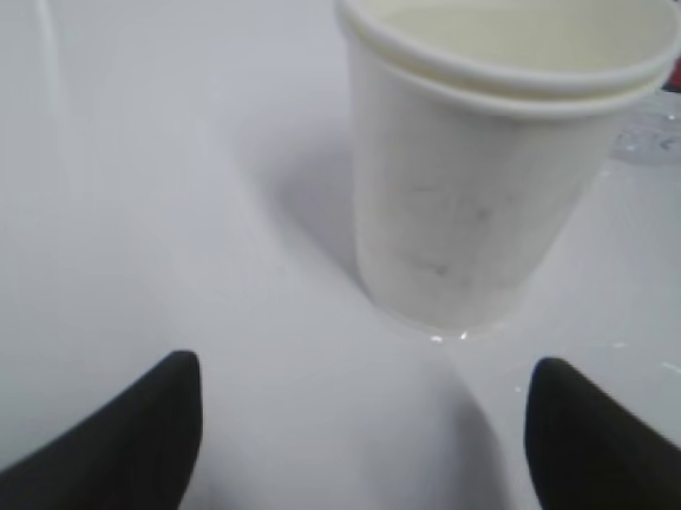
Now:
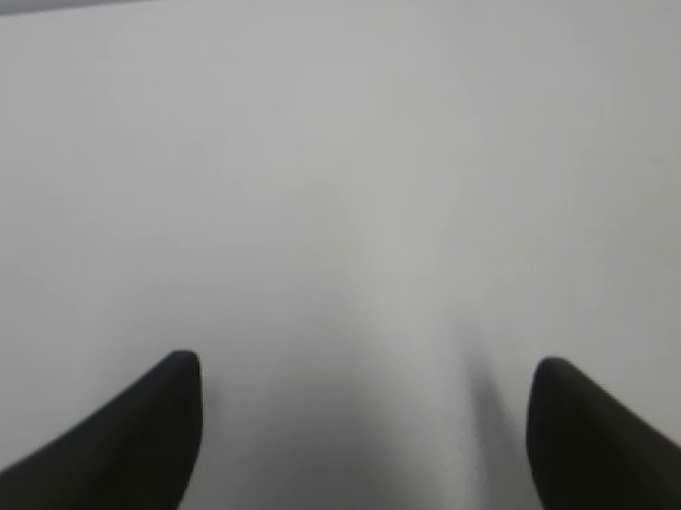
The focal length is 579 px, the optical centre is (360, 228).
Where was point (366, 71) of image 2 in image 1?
out of view
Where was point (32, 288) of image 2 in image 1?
out of view
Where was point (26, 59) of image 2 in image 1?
out of view
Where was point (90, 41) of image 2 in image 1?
out of view
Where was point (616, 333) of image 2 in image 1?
[52, 322]
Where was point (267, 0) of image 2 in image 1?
out of view
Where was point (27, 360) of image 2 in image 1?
out of view
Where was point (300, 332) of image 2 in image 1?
out of view
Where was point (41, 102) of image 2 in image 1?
out of view
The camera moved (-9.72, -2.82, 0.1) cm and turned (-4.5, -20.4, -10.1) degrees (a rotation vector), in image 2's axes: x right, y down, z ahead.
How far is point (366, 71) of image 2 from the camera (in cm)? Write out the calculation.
In image 1: out of view, so can't triangulate
Depth by eye ~ 27.5 cm
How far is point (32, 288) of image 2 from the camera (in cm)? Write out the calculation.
In image 1: out of view, so can't triangulate
Depth by eye ~ 19.3 cm
